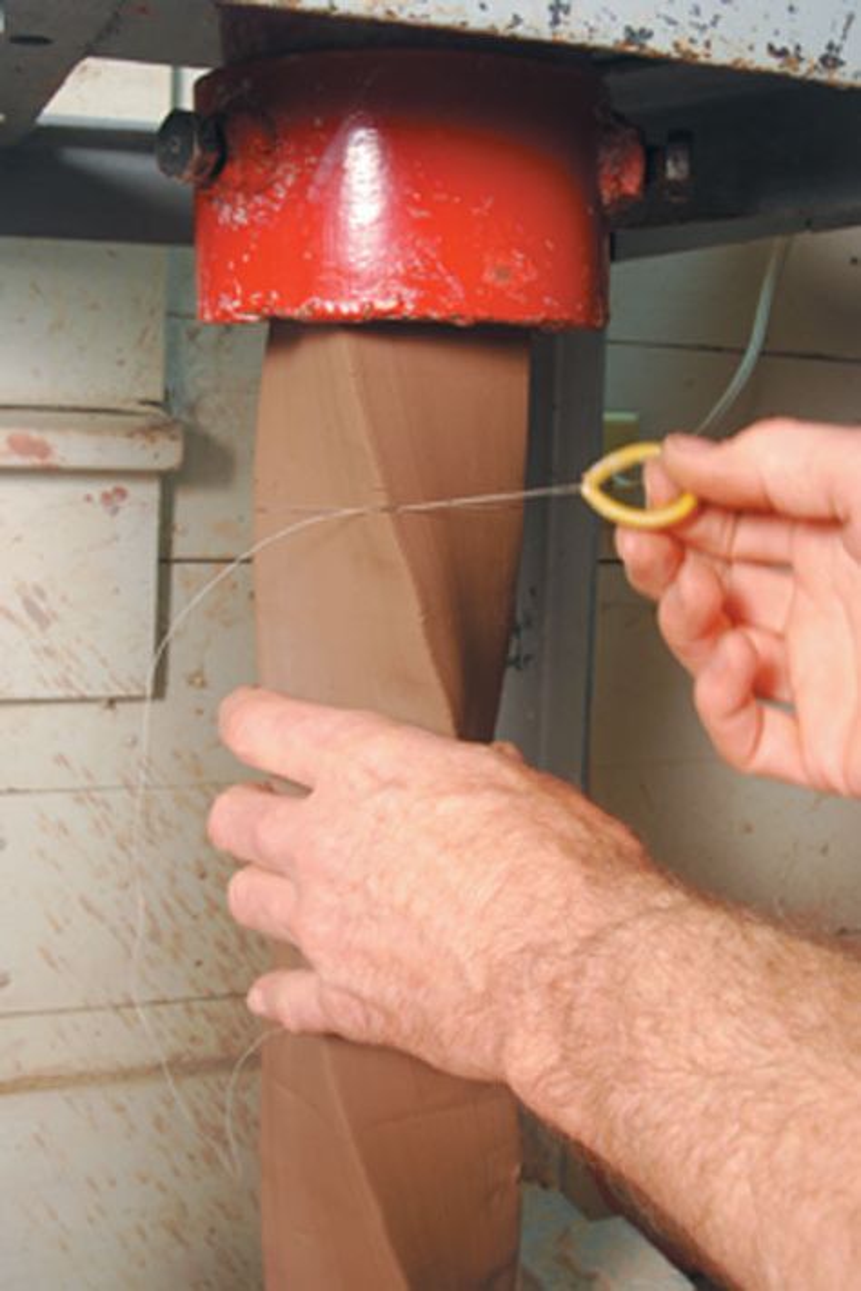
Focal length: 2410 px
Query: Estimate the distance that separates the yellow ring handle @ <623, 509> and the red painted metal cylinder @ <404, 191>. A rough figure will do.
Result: ~14 centimeters
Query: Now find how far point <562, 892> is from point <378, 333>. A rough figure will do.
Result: ~23 centimeters
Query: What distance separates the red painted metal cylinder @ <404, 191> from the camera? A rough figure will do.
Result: ~90 centimeters
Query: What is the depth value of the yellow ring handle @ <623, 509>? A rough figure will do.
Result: ~89 centimeters
